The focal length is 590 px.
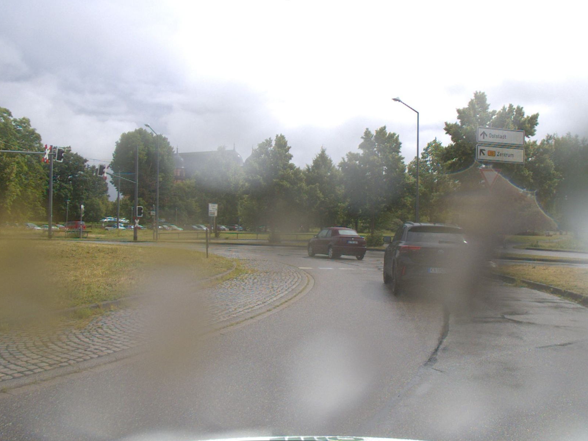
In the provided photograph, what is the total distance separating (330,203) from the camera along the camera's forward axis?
191 feet

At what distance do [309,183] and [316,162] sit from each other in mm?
2270

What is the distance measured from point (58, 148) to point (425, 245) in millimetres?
36741

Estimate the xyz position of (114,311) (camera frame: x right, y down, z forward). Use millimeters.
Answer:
(-2659, 1287, 8774)

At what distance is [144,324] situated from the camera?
7.95 metres

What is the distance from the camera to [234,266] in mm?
16601

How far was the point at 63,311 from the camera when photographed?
26.5 ft

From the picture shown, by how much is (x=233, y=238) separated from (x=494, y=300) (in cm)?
5091

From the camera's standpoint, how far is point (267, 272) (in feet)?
52.9

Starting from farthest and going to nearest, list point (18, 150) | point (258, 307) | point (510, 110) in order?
point (18, 150) > point (510, 110) > point (258, 307)

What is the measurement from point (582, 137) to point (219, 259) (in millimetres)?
56674

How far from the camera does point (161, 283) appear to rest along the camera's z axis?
36.9 ft

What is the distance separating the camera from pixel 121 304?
9161 millimetres

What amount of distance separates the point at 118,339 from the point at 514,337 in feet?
16.9

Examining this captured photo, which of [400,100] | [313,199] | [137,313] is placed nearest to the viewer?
[137,313]

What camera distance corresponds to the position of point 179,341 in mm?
7156

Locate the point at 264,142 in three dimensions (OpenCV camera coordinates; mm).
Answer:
(-2688, -6781, 54116)

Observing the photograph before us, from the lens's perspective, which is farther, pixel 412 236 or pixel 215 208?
pixel 215 208

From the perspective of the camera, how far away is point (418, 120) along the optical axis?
21806mm

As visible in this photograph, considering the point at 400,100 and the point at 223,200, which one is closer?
the point at 400,100

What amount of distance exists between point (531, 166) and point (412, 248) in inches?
1187

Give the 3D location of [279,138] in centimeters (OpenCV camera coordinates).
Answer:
(-130, -705, 5329)

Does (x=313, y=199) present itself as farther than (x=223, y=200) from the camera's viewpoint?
No
